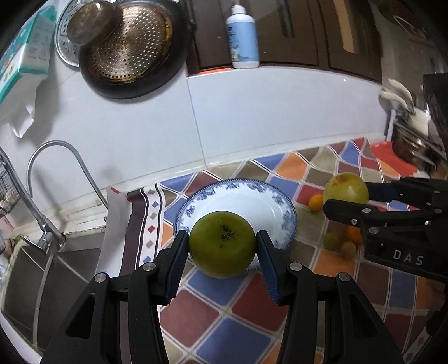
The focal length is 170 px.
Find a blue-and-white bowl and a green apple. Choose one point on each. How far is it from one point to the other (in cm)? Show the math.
Blue-and-white bowl: pixel (276, 202), depth ≈ 31.7 cm
Green apple: pixel (223, 244), depth ≈ 10.1 cm
Gap in the image plane ≈ 10.4 cm
Depth gap = 31.7 - 10.1 = 21.6 cm
Total distance = sqrt(gap in the image plane^2 + depth gap^2) = sqrt(10.4^2 + 21.6^2) = 24.0 cm
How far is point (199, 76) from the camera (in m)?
0.278
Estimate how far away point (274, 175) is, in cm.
39.4
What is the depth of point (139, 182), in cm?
38.3
